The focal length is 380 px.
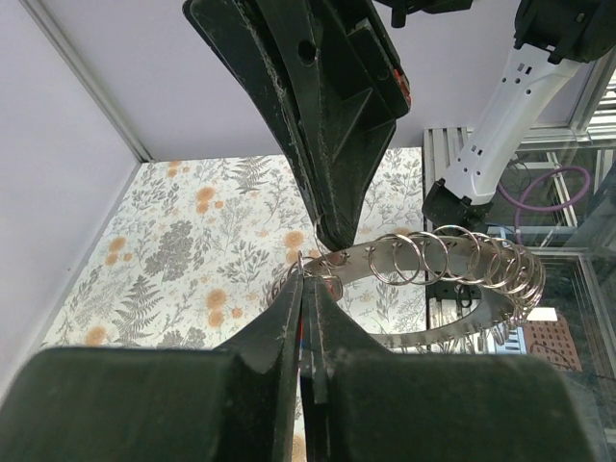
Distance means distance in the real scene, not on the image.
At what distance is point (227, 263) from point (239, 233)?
72mm

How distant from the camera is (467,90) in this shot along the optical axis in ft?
2.463

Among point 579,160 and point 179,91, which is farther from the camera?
point 179,91

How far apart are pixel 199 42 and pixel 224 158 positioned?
309mm

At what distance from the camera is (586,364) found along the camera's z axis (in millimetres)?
507

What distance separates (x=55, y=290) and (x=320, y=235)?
32.38 inches

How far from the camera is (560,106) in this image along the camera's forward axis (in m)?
0.730

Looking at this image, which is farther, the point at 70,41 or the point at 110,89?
the point at 110,89

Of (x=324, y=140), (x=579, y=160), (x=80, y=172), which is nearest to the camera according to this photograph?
(x=324, y=140)

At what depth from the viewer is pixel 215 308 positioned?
67.0cm

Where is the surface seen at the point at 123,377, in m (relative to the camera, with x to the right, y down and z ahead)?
(-0.016, 0.012, 0.032)

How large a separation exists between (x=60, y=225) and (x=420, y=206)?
0.742 meters

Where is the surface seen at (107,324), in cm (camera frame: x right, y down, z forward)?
(-38.2, 16.7, 69.8)

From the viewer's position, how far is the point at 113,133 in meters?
0.925

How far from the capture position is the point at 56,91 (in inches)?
30.39

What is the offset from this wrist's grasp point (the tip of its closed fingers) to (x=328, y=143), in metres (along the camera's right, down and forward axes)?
(0.012, -0.058, 0.010)

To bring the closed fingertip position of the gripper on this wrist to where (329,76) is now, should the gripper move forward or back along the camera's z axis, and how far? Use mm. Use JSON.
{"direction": "forward", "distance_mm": 28}

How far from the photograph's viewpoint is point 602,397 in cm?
47.8

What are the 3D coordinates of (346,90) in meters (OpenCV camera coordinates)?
(0.017, -0.071, 0.182)

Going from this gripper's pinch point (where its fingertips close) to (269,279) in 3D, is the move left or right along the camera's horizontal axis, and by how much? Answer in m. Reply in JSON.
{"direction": "left", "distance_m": 0.070}

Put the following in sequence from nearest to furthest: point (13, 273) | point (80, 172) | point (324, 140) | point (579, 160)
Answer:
point (324, 140)
point (13, 273)
point (579, 160)
point (80, 172)

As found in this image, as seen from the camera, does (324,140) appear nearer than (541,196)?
Yes

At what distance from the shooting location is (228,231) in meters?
0.775

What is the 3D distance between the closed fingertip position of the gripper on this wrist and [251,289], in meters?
0.544

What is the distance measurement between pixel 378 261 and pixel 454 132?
75.2 cm

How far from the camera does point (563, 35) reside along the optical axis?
387 millimetres
